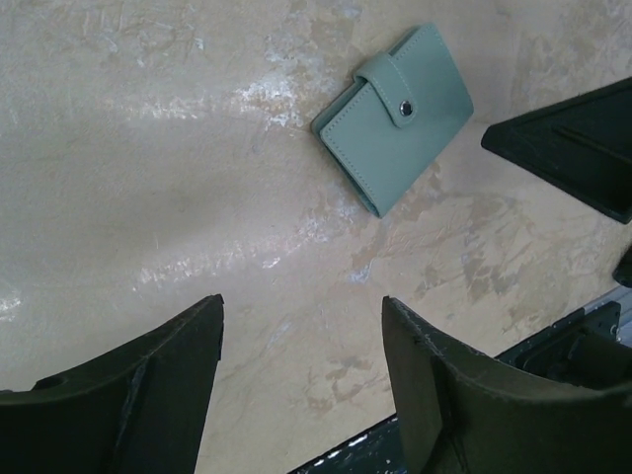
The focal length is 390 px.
Question: How far does the camera sit from point (227, 164) (cm)? A rough figure will do. Answer in JSON.
Answer: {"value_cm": 21}

Question: Which object lies further away from the lens, the card holder near (395, 117) or point (344, 317)? Answer in JSON.
Answer: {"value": "point (344, 317)"}

Question: From the camera, how far is point (90, 350) (cm)? A rough figure will do. Answer in JSON.
Answer: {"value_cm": 20}

Question: Measure the card holder near (395, 117) to point (298, 336), straight line. Measure in cm. A rough figure will do. Answer in JSON.
Answer: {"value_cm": 15}

Question: Point (565, 65) farther than point (298, 336) by (cm)? A rough figure will do. Answer in JSON.
Answer: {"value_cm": 8}

Question: What's the distance from my viewpoint to point (187, 279) (cm)? A rough figure will do. Answer in JSON.
Answer: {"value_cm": 21}

